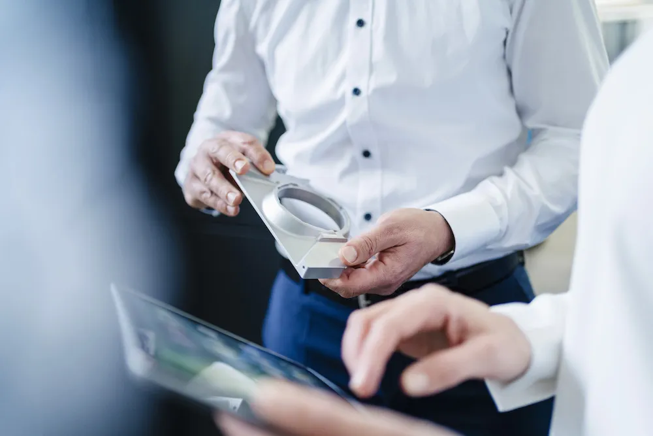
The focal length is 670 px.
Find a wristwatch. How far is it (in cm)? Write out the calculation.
Location: (446, 253)
Edges: (437, 210), (446, 263)
Size in the image = √((446 − 437)² + (263 − 210)²) = 54 px
Real size ≈ 6.6 cm
Depth = focal length × real size / size in the image = 670 × 6.6 / 54 = 81.9 cm
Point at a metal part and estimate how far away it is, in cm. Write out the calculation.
Location: (292, 228)
Edges: (251, 169), (341, 272)
Size in the image = √((341 − 251)² + (272 − 169)²) = 137 px
Real size ≈ 14.6 cm
Depth = focal length × real size / size in the image = 670 × 14.6 / 137 = 71.4 cm
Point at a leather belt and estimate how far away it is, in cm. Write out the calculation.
Location: (448, 279)
Edges: (291, 279), (522, 263)
Size in the image = √((522 − 291)² + (279 − 263)²) = 232 px
Real size ≈ 32.3 cm
Depth = focal length × real size / size in the image = 670 × 32.3 / 232 = 93.3 cm
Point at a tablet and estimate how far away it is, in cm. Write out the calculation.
Location: (201, 357)
Edges: (119, 321), (358, 406)
Size in the image = √((358 − 119)² + (406 − 321)²) = 254 px
Real size ≈ 20.3 cm
Depth = focal length × real size / size in the image = 670 × 20.3 / 254 = 53.5 cm
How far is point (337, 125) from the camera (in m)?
0.942
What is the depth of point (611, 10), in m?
1.238
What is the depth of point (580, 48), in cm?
86.3
